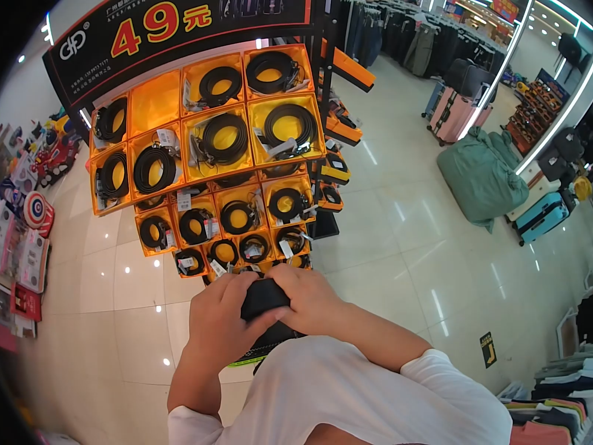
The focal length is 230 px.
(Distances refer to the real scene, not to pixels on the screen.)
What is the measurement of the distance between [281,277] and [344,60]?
673mm

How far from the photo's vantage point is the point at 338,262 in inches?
59.26

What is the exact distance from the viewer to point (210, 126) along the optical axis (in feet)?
1.44

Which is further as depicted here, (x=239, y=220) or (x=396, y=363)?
(x=239, y=220)

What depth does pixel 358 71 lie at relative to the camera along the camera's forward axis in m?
0.62

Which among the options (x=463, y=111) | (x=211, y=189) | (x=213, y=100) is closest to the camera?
(x=213, y=100)

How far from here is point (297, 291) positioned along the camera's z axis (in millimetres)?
265

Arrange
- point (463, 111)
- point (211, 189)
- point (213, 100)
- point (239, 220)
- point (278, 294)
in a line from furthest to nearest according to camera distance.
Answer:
point (463, 111) > point (239, 220) > point (211, 189) > point (213, 100) > point (278, 294)

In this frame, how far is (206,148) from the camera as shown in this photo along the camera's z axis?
44.0 cm

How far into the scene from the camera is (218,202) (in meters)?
0.68

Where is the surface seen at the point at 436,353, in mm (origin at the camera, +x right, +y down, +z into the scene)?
(222, 212, 269)

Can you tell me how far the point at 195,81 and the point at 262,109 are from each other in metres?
0.20

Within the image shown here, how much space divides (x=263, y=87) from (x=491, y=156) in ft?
7.00

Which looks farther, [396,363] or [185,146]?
[185,146]

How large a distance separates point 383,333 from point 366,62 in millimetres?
3747

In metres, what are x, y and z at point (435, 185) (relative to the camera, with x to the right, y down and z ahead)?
(1.235, -0.349, 1.737)

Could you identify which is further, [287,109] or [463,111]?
[463,111]

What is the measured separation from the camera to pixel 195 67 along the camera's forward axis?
416 millimetres

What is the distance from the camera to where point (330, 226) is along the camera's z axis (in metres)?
1.63

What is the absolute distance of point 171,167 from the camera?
1.478 feet

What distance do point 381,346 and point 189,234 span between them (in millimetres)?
650

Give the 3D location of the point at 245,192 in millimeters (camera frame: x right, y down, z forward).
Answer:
(-159, -93, 695)

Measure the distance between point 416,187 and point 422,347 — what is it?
1.72 metres
